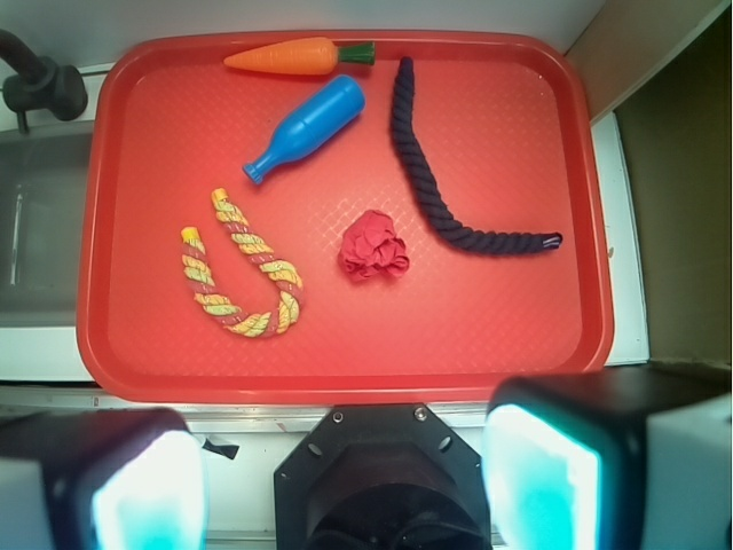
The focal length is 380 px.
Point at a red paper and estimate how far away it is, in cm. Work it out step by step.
Position in the image: (375, 248)
Edges: (355, 221), (383, 278)
Size in the image = √((383 - 355)² + (278 - 221)²) = 64 px
Physical size ≈ 4.9 cm
Distance from the camera = focal length × physical size / size in the image = 380 × 4.9 / 64 = 29.1 cm
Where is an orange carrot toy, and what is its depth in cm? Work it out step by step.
Position in the image: (297, 55)
Edges: (233, 55), (373, 55)
Size in the image = 373 - 233 = 140 px
Physical size ≈ 11.6 cm
Distance from the camera = focal length × physical size / size in the image = 380 × 11.6 / 140 = 31.5 cm
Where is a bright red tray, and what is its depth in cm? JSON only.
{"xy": [515, 320], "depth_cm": 29.3}
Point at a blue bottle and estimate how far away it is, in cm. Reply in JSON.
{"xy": [304, 127], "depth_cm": 27.7}
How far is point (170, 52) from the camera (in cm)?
30.0
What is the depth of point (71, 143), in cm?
29.7
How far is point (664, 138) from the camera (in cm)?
27.9
